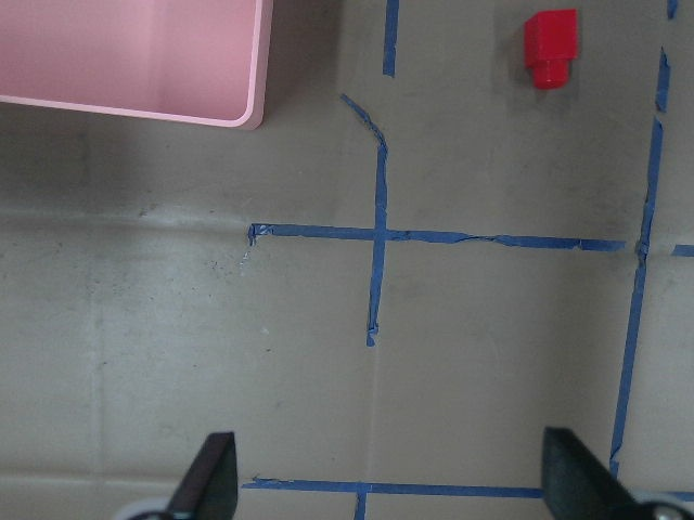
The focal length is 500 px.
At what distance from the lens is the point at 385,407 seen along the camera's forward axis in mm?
467

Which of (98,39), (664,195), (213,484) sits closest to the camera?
(213,484)

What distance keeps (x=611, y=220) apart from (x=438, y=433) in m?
0.249

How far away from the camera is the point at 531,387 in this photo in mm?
468

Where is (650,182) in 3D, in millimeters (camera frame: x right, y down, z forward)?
(266, -69, 445)

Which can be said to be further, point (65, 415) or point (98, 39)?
point (65, 415)

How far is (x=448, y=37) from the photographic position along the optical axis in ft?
1.388

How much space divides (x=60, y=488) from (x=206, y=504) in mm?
456

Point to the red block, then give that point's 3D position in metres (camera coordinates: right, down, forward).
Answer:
[551, 43], at (0.159, -0.170, 0.395)

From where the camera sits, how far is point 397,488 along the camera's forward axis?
0.479 m

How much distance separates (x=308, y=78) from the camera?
0.425 metres

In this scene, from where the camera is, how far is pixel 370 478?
476mm

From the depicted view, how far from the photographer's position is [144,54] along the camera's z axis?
1.368 feet

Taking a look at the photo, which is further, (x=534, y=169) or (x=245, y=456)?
(x=245, y=456)

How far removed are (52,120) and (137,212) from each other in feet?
0.337

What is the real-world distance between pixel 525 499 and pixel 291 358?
0.264m

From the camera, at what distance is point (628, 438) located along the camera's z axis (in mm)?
477

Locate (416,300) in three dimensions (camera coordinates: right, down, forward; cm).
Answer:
(6.1, 3.7, 45.4)
